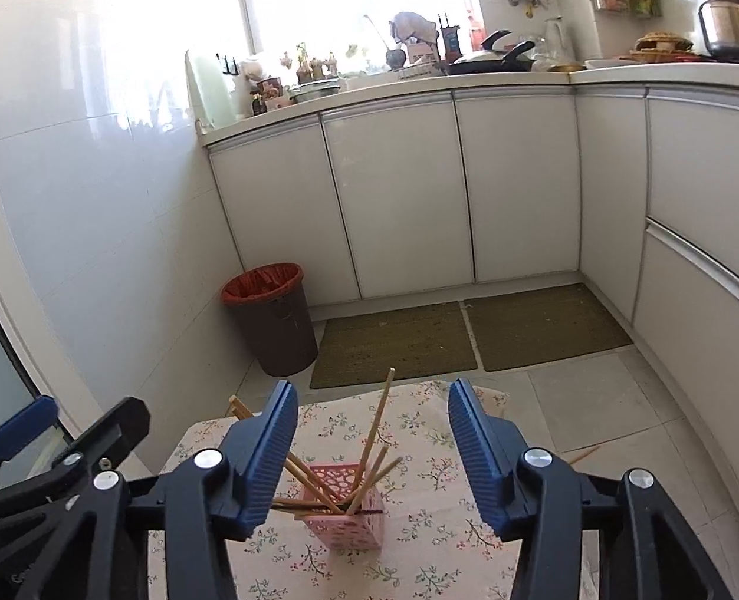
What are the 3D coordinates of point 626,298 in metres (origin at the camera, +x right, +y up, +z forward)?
(0.744, 0.004, 0.862)

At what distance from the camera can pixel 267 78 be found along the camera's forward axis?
1.418 m

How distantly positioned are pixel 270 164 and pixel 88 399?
0.891 meters

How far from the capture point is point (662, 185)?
594mm

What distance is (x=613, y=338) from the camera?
0.943 m

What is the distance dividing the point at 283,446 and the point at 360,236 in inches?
43.91

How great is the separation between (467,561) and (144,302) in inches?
32.24

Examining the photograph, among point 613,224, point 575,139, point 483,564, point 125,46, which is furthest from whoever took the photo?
point 575,139

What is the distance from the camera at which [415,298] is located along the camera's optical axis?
4.325 feet

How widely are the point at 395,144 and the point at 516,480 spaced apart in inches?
42.73

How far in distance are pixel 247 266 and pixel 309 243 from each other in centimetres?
25.7

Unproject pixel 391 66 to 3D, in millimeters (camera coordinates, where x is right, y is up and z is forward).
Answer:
(98, 1061, 1402)

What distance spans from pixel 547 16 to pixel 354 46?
92.4 cm

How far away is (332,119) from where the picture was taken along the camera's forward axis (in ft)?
3.299

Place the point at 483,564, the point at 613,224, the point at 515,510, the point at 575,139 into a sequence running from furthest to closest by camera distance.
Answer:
the point at 575,139 → the point at 613,224 → the point at 483,564 → the point at 515,510

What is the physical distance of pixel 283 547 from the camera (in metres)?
0.381

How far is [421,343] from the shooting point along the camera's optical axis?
1.156 metres

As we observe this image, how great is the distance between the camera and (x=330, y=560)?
1.179 feet

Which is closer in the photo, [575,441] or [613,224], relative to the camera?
[575,441]

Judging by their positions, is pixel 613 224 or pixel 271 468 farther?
pixel 613 224

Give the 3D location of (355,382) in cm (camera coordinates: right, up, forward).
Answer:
(-4.0, -24.2, 105.4)

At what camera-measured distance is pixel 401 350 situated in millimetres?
1144
